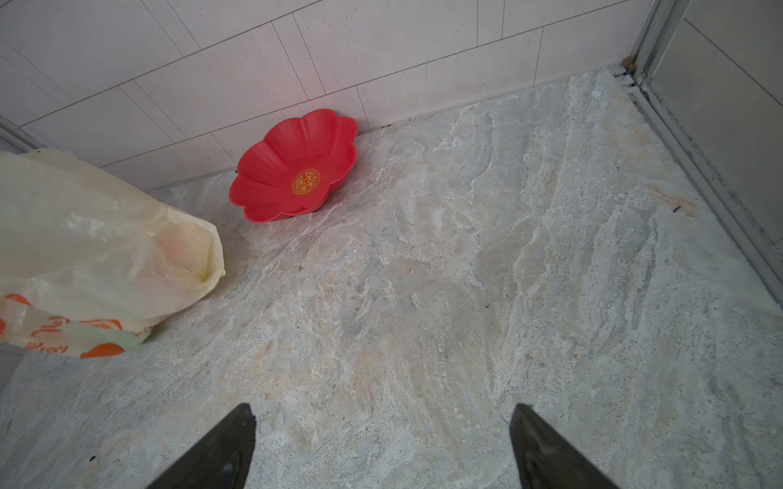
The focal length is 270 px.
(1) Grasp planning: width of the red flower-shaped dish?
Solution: ~0.244 m
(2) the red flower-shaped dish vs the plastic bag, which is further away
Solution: The red flower-shaped dish
